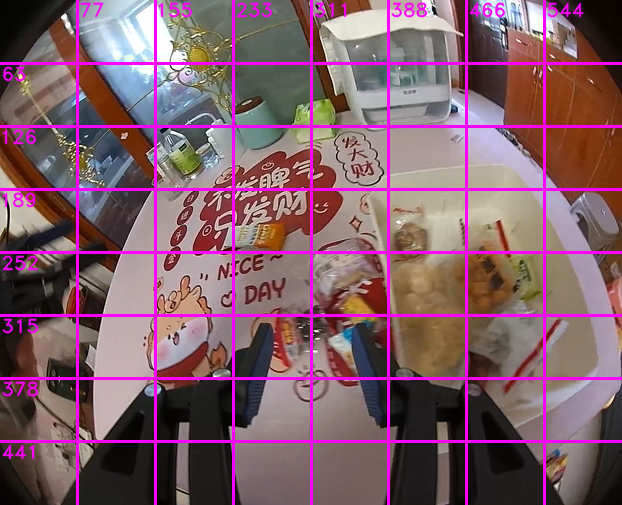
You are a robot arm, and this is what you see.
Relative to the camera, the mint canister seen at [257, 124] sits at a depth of 53 cm.
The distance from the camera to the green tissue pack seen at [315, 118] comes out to 48 cm.
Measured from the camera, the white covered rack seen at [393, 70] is 36 cm away.
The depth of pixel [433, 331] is 21 cm.
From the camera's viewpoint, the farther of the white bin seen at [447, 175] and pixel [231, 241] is pixel [231, 241].
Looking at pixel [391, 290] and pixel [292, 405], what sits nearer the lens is pixel [391, 290].
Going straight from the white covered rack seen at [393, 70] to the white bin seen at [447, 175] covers 31 cm.
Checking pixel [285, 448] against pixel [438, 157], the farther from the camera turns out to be pixel [438, 157].
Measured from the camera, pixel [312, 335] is 28 cm away.
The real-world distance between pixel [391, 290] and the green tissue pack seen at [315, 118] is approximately 47 cm.
